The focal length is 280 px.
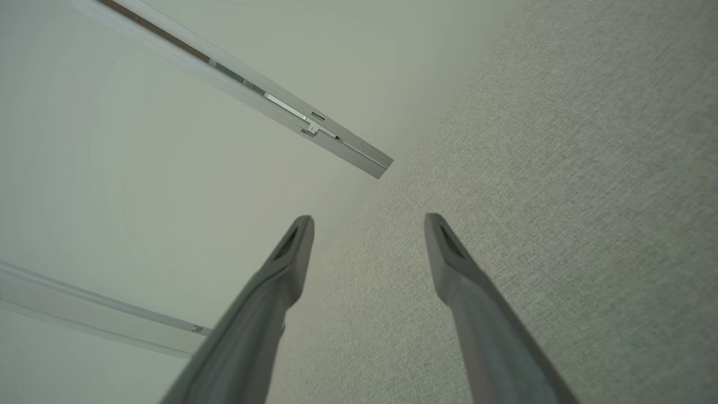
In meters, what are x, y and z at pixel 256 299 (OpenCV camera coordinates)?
(-0.027, 0.026, 0.073)

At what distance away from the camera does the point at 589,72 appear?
201 millimetres

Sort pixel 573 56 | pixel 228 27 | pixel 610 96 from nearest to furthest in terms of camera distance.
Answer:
pixel 610 96 < pixel 573 56 < pixel 228 27

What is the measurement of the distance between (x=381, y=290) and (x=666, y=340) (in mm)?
217

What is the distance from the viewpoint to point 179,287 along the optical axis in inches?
39.75

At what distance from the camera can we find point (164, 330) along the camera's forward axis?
108.1 centimetres

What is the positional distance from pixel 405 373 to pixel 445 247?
7.21 inches

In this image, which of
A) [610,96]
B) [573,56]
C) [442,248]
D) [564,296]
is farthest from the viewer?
[573,56]

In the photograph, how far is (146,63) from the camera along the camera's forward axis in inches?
24.19

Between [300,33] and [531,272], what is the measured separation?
25.25 inches

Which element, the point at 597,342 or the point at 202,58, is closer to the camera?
the point at 597,342

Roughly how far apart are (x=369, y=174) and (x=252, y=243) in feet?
1.496

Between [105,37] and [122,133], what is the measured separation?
0.741ft

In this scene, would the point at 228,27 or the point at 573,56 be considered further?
the point at 228,27

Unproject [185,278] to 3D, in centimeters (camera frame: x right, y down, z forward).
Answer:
(-62.4, 27.5, 98.6)

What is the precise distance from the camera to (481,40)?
0.620m

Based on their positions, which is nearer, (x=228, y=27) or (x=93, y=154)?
(x=228, y=27)

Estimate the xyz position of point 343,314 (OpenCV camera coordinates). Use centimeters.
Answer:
(-1.9, 14.0, 34.4)

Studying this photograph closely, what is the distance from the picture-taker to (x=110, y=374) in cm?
91.0

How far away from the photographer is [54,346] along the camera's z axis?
0.861 m

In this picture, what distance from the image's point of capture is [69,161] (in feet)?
2.389

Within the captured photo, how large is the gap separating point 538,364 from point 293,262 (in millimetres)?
66

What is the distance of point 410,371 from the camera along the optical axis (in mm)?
219
